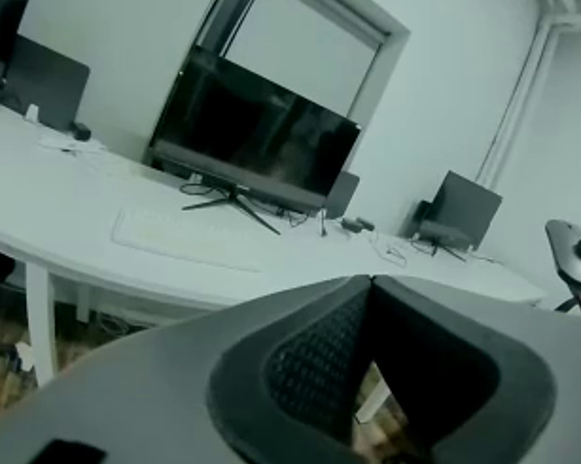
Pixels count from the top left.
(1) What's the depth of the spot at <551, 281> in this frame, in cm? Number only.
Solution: 139.0
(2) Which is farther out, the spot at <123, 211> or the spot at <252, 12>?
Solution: spot at <252, 12>
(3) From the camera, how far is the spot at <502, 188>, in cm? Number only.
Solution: 166.4
